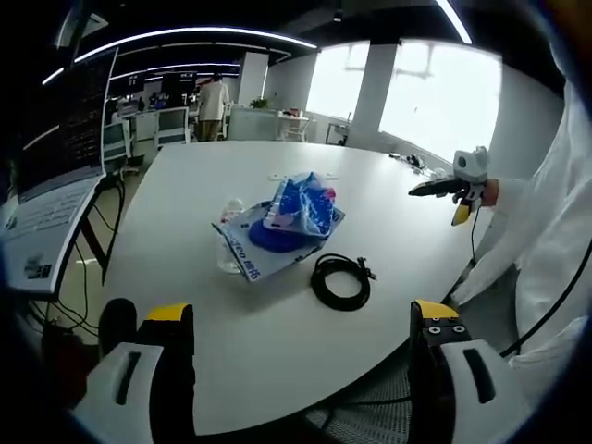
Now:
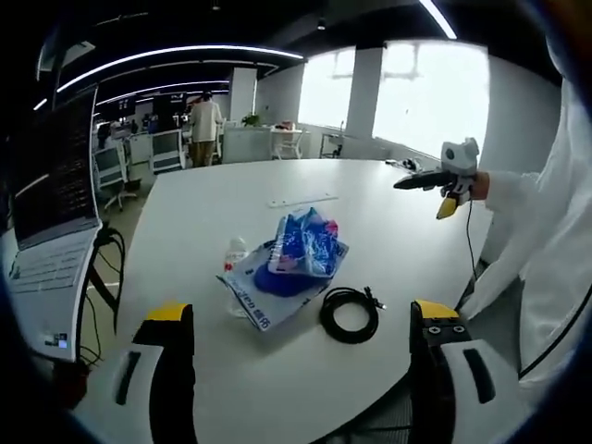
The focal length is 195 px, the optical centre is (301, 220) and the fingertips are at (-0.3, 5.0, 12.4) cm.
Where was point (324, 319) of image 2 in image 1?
[315, 284]
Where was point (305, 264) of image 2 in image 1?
[300, 220]
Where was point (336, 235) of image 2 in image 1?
[333, 201]
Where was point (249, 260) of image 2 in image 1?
[245, 215]
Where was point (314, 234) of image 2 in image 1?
[311, 198]
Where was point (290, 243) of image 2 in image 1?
[287, 204]
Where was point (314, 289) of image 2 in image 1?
[306, 248]
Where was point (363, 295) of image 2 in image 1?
[356, 265]
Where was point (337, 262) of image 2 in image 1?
[332, 225]
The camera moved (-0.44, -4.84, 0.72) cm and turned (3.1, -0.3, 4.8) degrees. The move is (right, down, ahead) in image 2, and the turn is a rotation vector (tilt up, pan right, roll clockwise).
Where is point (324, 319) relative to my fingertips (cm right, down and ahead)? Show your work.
Match in image 1: (315, 284)
Lens distortion: too large to triangulate
Estimated depth ≈ 29.3 cm
Right of the camera ≈ 3.7 cm
Down from the camera ≈ 16.5 cm
Offset = (right, down, depth) - fingertips = (3.7, 16.5, 29.3) - (-0.3, 5.0, 12.4) = (4.0, 11.5, 16.9) cm
Between the fingers? no
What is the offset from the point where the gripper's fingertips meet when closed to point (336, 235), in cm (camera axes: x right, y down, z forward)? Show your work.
Match in image 1: (333, 201)
Lens distortion: small
With the camera's turn undone = (333, 201) rotated by (-3.1, 0.3, -4.8) degrees = (333, 209)
Disparity in y = 209 - 235 = -26 px
Pixels from centre = 209 - 220 = -11 px
Depth = (focal length * move down - pixels from centre * move ahead) / disparity = (195 * (-4.84) - (-11) * 0.72) / (-26) = (-943.8 - (-7.92)) / (-26) = -935.88 / (-26) = 36.0 cm
Right of the camera = (x - centre x) * depth / focal length = (336 - 301) * 36.0 / 195 = 6.5 cm
Down from the camera = (y - centre y) * depth / focal length = (235 - 220) * 36.0 / 195 = 2.8 cm
Offset = (right, down, depth) - fingertips = (6.5, 2.8, 36.0) - (-0.3, 5.0, 12.4) = (6.8, -2.2, 23.6) cm
Between the fingers? no
